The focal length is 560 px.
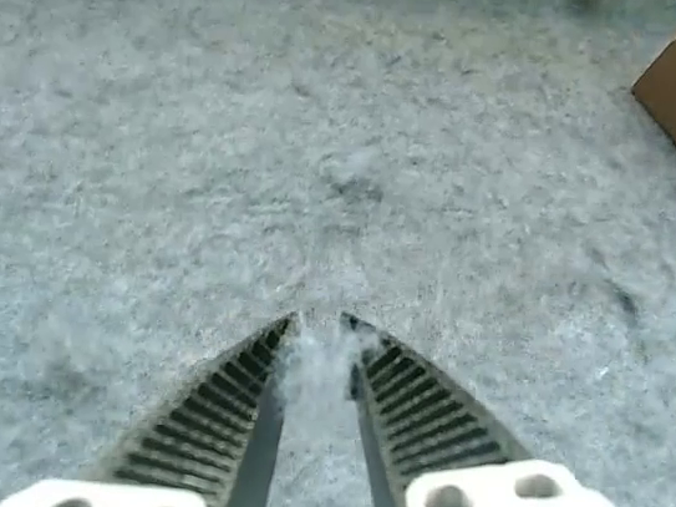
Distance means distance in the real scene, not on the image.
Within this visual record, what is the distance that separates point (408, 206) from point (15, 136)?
16.8 cm

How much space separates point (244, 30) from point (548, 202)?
0.17 meters

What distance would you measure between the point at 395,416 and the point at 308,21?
24.7 cm

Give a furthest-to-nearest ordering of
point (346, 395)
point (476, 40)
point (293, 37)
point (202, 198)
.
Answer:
1. point (476, 40)
2. point (293, 37)
3. point (202, 198)
4. point (346, 395)

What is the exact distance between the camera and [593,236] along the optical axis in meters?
0.27

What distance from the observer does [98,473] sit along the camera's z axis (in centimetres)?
8.3

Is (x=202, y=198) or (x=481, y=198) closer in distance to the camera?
(x=202, y=198)

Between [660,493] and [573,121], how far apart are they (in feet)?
0.60

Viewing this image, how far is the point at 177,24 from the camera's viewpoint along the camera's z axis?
0.903ft

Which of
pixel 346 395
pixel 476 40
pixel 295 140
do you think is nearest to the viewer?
pixel 346 395

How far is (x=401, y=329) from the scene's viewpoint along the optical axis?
0.23m

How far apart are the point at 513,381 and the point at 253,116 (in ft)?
0.53

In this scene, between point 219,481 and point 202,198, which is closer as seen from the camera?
point 219,481

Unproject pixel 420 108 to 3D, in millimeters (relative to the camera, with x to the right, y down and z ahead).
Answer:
(42, -73, 282)

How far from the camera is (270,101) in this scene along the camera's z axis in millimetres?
265

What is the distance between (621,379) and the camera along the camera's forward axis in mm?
236

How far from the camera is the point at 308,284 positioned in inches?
8.90

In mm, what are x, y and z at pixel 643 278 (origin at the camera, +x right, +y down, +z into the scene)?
(141, 11, 262)

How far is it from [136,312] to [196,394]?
11.6 centimetres

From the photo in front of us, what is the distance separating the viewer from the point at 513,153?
0.921ft

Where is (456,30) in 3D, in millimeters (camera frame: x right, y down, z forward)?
(67, -126, 315)

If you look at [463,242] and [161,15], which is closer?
[463,242]

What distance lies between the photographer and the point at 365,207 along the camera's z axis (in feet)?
0.81
